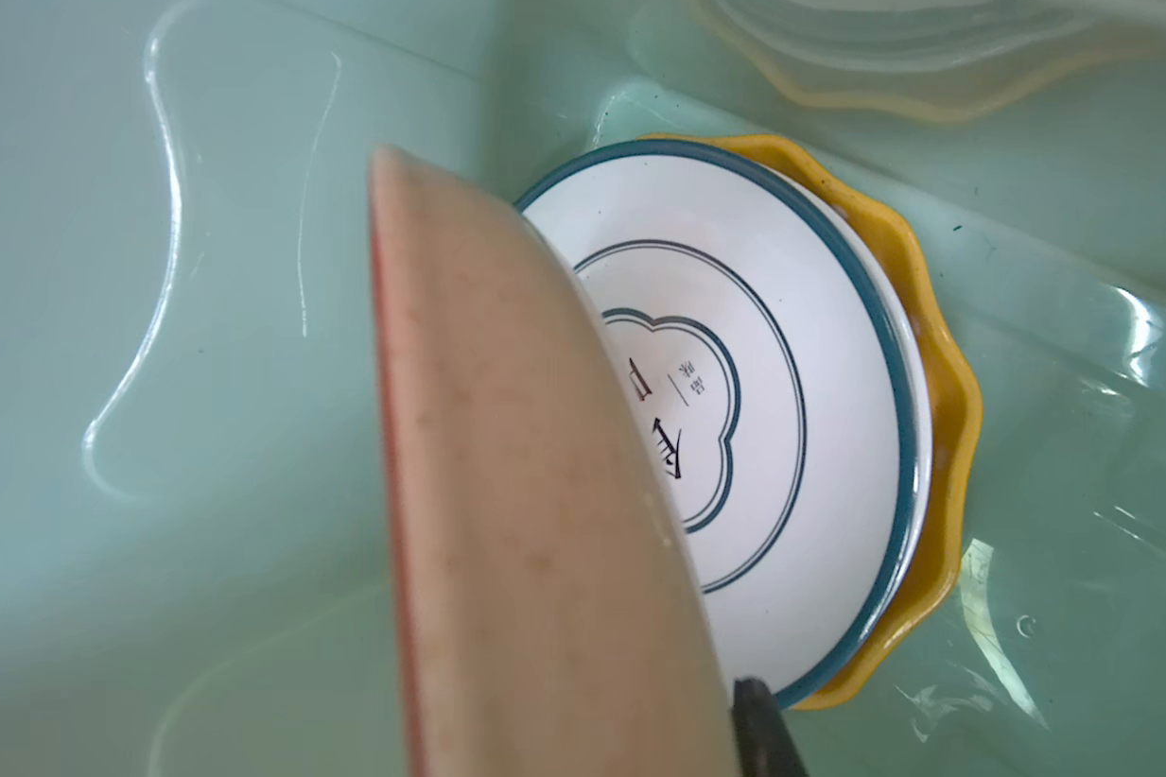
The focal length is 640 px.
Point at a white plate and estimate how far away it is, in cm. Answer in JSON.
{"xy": [751, 322], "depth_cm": 19.7}
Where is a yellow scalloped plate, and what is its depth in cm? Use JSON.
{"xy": [883, 228], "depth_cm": 18.9}
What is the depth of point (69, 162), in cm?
14.7
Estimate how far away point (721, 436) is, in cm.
20.6
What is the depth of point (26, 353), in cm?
15.7
